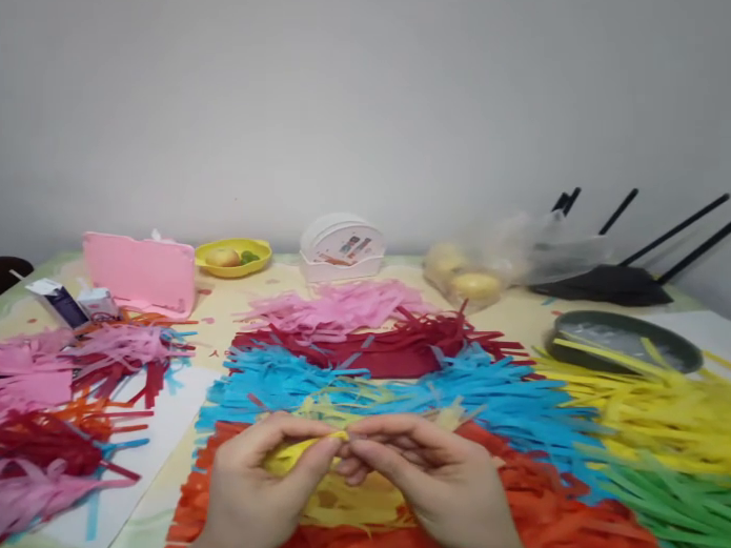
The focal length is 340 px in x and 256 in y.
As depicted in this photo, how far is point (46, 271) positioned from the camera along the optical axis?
68.1cm

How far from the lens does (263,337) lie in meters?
0.564

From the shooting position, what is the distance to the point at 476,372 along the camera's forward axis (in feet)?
1.695

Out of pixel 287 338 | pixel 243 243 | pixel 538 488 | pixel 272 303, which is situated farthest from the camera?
pixel 243 243

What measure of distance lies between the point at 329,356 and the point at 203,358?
20.8 centimetres

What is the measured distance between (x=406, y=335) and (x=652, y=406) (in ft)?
1.015

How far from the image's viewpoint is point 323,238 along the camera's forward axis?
2.319 ft

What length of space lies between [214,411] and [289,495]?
28.4cm

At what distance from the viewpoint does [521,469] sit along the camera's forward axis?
1.309 ft

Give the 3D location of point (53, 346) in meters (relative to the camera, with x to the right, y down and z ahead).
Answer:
(-0.516, 0.153, 0.423)

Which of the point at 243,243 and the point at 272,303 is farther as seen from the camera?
the point at 243,243

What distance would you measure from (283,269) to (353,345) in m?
0.338

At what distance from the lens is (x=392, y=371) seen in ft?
1.688

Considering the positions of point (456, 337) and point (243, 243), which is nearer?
point (456, 337)

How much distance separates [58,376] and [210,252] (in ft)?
1.509

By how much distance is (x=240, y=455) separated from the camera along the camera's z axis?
0.561ft

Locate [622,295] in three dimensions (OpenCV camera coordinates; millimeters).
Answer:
(486, 71, 876)

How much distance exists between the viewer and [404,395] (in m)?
0.480

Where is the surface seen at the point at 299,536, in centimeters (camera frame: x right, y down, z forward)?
(-5.3, 32.9, 27.0)

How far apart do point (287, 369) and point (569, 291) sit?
0.647m

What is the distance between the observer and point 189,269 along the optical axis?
1.814 ft

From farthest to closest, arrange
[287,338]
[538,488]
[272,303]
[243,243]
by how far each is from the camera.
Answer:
[243,243], [272,303], [287,338], [538,488]
